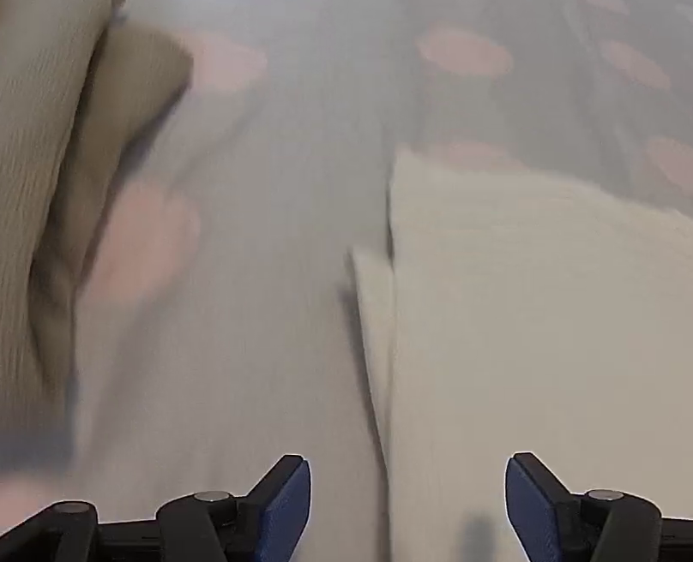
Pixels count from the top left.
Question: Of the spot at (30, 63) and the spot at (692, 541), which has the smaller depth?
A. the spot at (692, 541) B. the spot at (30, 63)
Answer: A

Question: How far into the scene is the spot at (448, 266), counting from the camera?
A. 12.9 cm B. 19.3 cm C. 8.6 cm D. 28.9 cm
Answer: D

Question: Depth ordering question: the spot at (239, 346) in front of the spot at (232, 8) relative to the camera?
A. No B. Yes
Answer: B

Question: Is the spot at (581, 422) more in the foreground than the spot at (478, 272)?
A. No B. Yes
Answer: B

